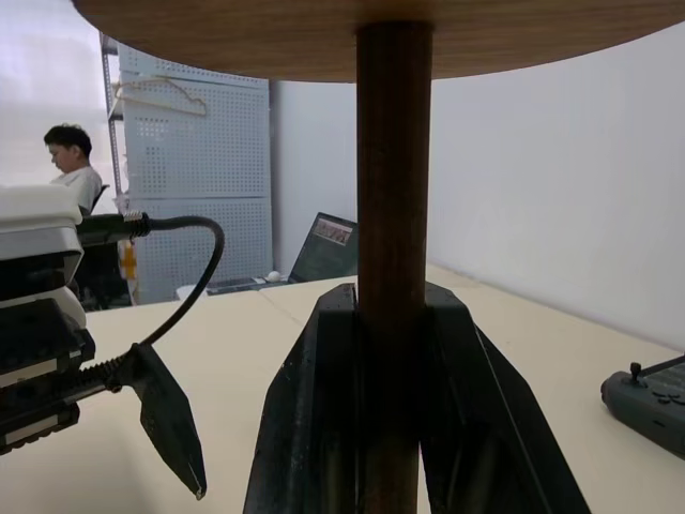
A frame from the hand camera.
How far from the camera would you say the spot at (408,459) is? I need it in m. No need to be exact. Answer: Estimated at 0.08 m.
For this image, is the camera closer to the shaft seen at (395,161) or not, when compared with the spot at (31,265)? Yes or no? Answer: Yes.
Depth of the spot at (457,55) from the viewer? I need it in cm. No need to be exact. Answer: It's roughly 9 cm from the lens.
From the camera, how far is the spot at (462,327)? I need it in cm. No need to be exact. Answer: 7 cm from the camera.
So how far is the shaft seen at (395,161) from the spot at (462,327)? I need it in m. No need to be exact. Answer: I get 0.03 m.
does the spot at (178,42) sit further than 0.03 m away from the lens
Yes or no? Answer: Yes.
